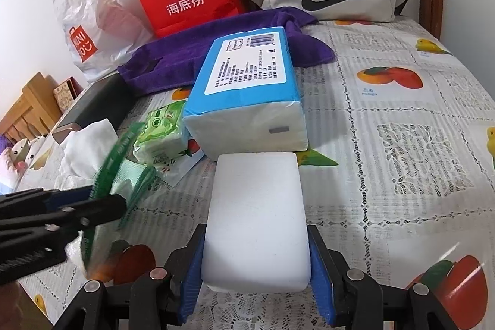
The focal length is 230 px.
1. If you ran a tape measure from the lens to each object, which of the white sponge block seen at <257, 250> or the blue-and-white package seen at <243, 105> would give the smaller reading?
The white sponge block
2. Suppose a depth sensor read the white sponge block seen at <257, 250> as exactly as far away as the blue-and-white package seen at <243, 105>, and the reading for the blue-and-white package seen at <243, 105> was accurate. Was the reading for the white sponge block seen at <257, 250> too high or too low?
Too high
